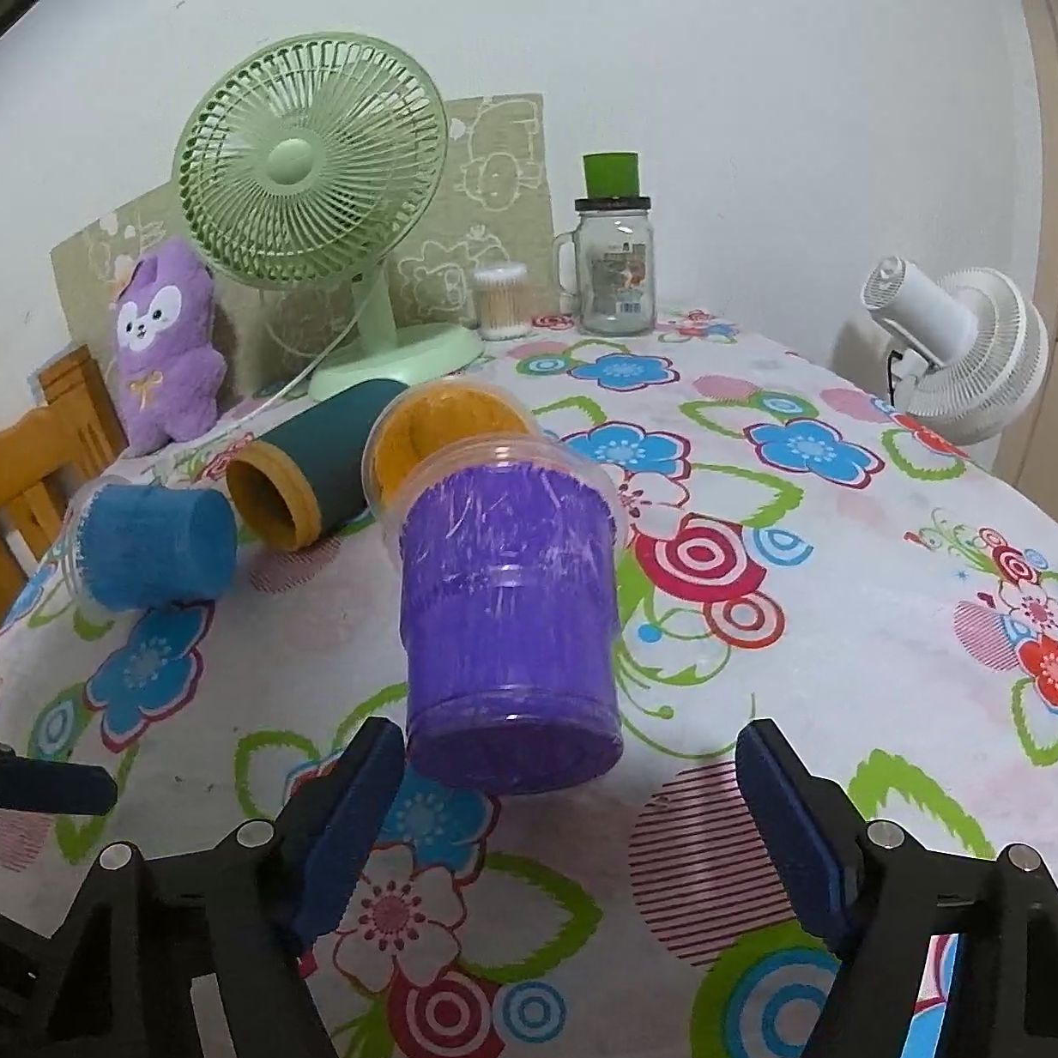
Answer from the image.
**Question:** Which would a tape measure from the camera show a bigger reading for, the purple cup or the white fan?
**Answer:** The white fan

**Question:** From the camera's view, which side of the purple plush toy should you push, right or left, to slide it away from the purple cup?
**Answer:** Right

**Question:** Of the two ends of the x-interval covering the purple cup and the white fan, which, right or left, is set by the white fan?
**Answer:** Right

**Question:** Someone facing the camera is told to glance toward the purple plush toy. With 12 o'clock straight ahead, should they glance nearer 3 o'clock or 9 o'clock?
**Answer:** 3 o'clock

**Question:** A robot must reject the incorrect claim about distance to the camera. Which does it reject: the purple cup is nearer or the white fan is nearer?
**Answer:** The white fan is nearer

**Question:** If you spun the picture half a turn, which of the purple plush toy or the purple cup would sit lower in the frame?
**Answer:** The purple plush toy

